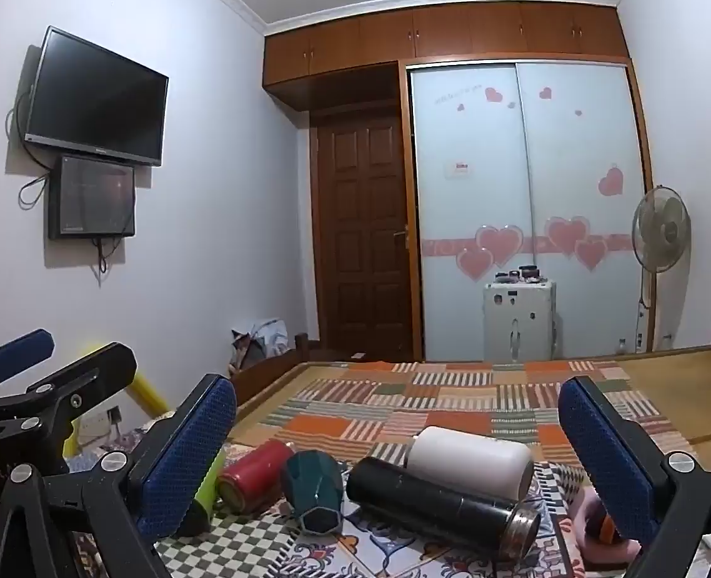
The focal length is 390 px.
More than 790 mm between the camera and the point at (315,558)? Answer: No
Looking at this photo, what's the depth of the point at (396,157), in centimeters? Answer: Roughly 285.5 cm
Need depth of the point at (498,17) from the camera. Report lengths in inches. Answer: Roughly 76.0 in
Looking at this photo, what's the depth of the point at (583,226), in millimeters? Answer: Roughly 1984 mm
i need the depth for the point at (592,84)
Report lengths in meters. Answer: Roughly 1.834 m
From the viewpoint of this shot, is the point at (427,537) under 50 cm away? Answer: Yes
